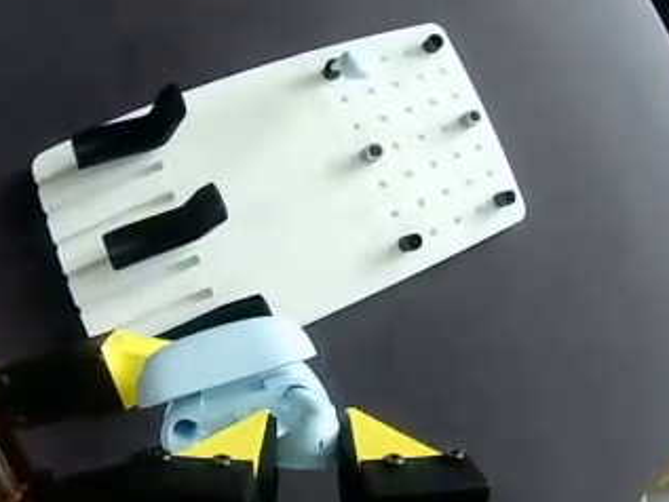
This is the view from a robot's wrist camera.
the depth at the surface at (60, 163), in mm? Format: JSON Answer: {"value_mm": 229}
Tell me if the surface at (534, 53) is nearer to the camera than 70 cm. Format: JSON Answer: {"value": true}
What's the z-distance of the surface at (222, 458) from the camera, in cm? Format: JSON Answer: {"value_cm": 8.0}
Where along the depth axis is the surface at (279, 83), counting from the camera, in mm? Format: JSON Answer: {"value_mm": 266}
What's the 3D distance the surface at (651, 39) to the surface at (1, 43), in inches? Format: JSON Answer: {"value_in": 25.2}
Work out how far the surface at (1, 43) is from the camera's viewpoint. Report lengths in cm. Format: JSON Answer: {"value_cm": 22.7}
